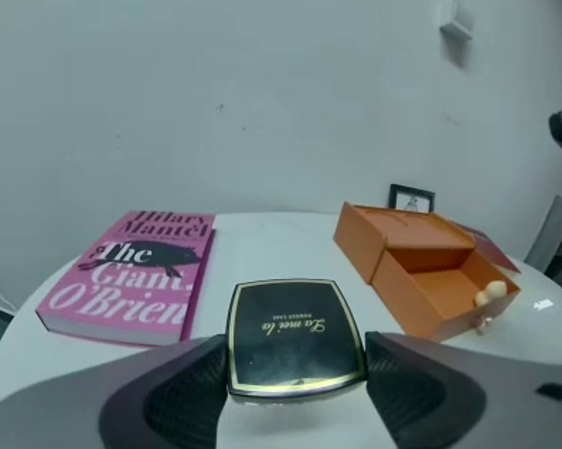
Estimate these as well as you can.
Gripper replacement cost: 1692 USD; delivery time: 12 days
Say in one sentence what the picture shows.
The picture shows a gripper holding a black and gold compact above a white table with a book and an open orange box on it.

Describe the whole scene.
A gripper with dark ribbed fingers holds a black item with gold trim over a white table. A pink book lies on the left, and an open orange box with small pale round items sits on the right. A small dark-framed picture stands behind the box, in front of a plain pale wall.

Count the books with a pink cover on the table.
There is one book with a pink cover.

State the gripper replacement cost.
The gripper replacement cost is 1692 USD.

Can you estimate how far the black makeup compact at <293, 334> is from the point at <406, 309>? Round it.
8 inches

